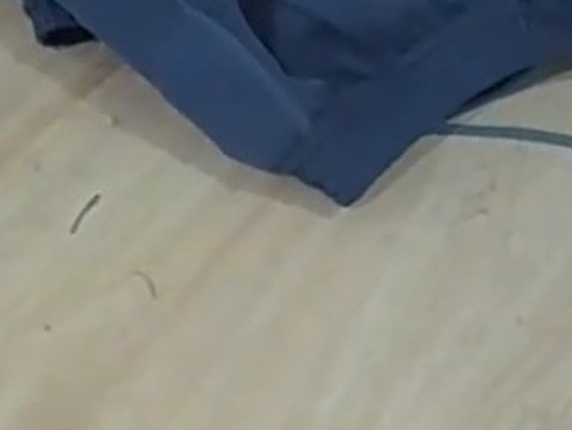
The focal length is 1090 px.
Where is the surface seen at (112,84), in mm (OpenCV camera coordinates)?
(-84, -64, 526)

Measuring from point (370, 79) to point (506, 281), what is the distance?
0.347 ft

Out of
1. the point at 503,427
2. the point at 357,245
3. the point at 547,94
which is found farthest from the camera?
the point at 547,94

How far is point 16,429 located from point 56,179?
11.9cm

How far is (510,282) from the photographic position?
0.47 m

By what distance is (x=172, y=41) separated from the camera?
1.638 ft

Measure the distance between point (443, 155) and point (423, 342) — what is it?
0.10 m

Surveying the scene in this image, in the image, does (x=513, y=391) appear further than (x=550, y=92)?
No

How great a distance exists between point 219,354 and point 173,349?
19 mm

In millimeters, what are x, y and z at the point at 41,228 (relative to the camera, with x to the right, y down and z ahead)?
(-106, 6, 477)

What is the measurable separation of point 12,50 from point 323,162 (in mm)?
175

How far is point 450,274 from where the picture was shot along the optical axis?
472 millimetres

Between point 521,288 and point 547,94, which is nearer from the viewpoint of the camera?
point 521,288

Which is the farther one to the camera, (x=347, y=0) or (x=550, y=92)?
(x=550, y=92)

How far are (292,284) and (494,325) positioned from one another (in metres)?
0.09

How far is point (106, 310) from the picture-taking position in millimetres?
456

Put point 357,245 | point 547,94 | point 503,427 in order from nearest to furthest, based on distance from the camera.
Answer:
point 503,427 → point 357,245 → point 547,94

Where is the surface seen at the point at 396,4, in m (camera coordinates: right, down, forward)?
(0.050, -0.096, 0.489)

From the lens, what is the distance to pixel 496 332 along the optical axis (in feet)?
1.50

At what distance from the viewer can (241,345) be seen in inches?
17.72

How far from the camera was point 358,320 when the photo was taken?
459 mm

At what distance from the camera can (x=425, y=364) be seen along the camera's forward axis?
447 millimetres

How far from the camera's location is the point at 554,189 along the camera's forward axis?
19.80 inches
